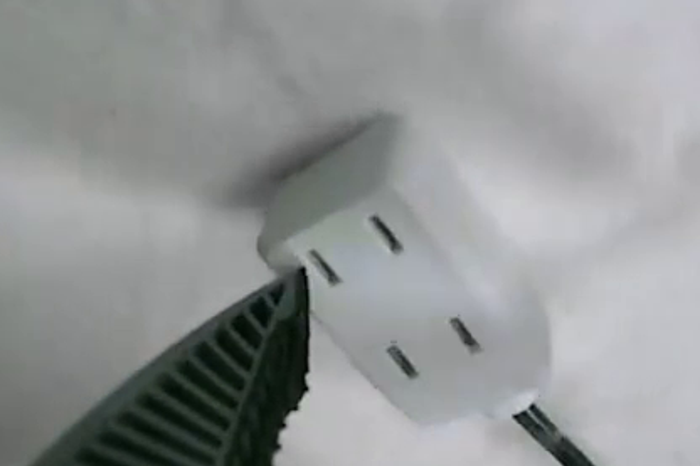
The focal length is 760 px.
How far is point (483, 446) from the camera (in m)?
0.164
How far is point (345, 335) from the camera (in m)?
0.132
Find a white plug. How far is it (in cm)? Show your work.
Location: (404, 322)
Edges: (343, 348), (488, 222)
Apparent span = √((488 - 343)² + (348 - 222)²) = 192 px
Physical span ≈ 3.4 cm
Distance from the camera = focal length × physical span / apparent span = 760 × 3.4 / 192 = 13.5 cm
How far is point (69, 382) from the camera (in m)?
0.152
